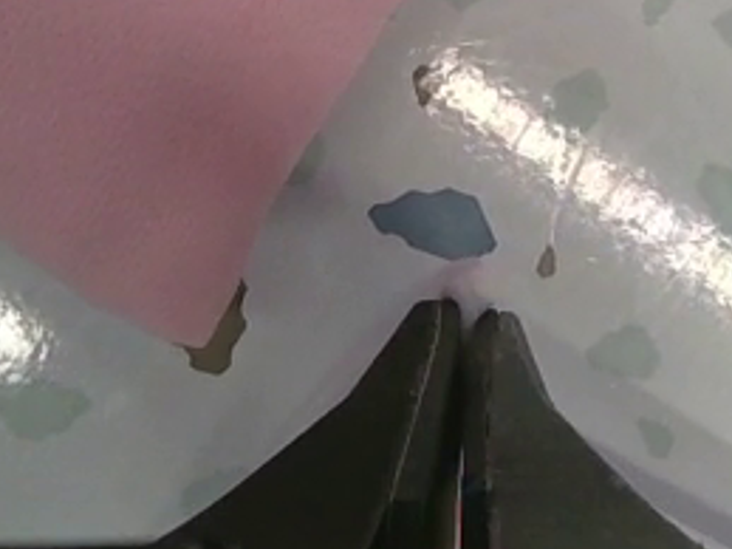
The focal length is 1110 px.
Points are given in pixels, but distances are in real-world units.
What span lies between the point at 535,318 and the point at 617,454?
1.08 inches

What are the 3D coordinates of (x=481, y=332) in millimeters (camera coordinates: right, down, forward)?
(14, 7, 137)

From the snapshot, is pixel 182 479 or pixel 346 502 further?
pixel 182 479

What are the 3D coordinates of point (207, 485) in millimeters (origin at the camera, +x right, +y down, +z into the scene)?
(-24, 32, 181)

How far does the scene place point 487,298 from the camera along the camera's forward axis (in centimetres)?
17.6

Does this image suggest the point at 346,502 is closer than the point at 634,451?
Yes

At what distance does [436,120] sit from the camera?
16.9 cm

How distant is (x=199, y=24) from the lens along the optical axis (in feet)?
0.39

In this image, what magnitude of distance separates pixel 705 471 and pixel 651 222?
44mm

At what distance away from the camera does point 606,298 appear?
0.18m

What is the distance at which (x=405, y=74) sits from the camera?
16.8 centimetres

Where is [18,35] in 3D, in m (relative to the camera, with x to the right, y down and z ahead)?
(-0.035, -0.024, 0.115)

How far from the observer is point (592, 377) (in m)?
0.18

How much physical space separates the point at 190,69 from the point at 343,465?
0.05 meters

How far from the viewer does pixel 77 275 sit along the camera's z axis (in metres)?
0.13

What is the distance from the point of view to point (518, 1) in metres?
0.17

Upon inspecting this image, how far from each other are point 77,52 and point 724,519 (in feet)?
0.43

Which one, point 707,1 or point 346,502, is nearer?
point 346,502

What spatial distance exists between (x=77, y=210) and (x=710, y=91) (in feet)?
0.33

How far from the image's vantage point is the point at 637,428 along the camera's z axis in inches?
7.16

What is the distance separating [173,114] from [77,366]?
67 mm
